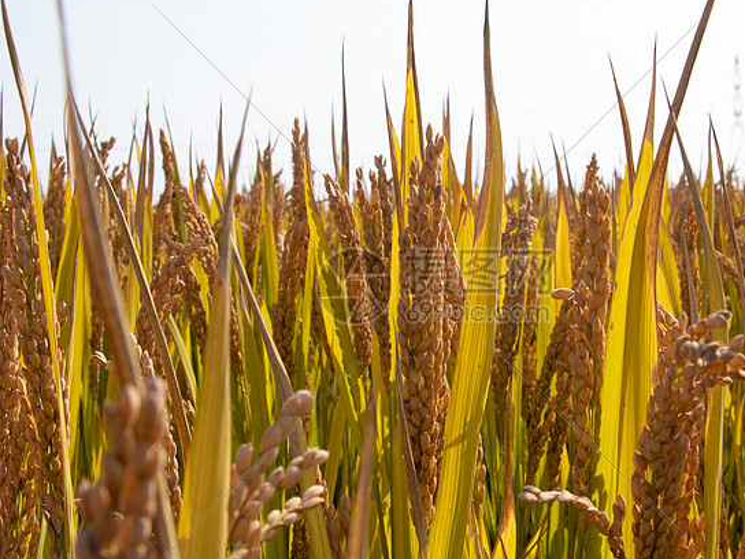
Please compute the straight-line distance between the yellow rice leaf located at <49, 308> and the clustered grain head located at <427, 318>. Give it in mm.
154 mm

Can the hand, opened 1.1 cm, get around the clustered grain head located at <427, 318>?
no

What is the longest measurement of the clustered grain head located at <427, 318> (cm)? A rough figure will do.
15 cm

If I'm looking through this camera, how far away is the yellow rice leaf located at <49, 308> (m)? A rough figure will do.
0.34 m

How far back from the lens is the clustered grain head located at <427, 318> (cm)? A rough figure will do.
31 cm

